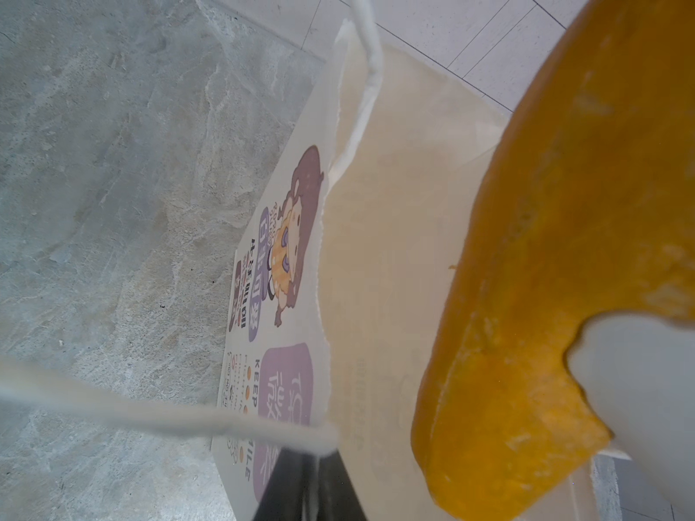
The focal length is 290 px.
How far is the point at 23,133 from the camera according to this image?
25.5 centimetres

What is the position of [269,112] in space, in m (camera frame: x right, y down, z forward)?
(-0.115, -0.197, 0.416)

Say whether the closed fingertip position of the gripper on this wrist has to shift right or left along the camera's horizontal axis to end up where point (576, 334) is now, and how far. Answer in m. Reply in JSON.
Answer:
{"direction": "right", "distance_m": 0.062}

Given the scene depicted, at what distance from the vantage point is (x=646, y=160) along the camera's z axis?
0.190ft

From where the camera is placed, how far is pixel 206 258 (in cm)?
32.0

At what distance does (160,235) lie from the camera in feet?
0.980

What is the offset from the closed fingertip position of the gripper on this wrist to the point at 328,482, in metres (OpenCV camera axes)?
(0.008, -0.006, -0.023)

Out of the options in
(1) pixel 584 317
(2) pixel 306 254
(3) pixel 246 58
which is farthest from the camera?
(3) pixel 246 58

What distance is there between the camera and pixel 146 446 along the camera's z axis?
0.813 feet

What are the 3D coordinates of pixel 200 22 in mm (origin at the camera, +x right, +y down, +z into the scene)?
(-205, -307, 395)

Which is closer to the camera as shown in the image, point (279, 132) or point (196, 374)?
point (196, 374)

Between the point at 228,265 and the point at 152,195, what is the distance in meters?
0.111

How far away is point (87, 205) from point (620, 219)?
38.2 cm

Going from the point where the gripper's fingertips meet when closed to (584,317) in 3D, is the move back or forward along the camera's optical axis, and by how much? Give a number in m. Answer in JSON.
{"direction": "back", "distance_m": 0.023}

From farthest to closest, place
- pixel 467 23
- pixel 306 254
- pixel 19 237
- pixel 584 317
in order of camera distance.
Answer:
1. pixel 467 23
2. pixel 19 237
3. pixel 306 254
4. pixel 584 317

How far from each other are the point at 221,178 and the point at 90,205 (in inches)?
5.50

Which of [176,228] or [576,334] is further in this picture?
[176,228]

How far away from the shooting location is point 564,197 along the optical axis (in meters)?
0.064

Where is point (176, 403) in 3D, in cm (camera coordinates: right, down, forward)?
(-17.4, 13.6, 26.9)

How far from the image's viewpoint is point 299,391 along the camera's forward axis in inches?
4.08

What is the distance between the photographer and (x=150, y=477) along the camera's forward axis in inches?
9.62

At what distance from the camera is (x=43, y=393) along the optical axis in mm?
215

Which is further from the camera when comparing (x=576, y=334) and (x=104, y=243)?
(x=104, y=243)

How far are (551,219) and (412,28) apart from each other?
0.577m

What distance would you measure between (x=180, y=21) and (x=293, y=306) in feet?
1.493

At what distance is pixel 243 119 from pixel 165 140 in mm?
108

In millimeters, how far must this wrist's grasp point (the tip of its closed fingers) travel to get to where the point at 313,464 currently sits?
18
